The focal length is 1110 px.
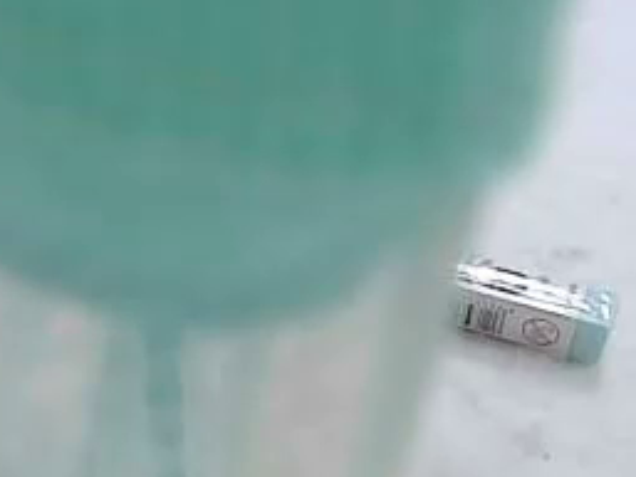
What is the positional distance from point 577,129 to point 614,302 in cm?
9.1

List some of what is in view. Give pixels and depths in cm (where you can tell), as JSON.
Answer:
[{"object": "eraser", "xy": [533, 317], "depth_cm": 32.1}, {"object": "plastic bottle", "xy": [164, 122]}]

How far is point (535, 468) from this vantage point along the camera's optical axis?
28.9 cm

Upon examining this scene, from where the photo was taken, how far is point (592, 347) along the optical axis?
0.32 m

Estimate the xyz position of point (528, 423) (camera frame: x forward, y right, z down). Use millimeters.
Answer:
(301, 54, 49)

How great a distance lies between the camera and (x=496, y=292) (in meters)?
0.32

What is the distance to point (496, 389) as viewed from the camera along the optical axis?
0.31 metres

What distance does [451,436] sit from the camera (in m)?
0.30

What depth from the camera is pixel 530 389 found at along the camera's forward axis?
1.022 ft

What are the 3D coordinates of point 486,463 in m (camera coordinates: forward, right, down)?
(0.290, 0.042, 0.057)

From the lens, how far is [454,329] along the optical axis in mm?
329

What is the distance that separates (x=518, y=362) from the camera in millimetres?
319
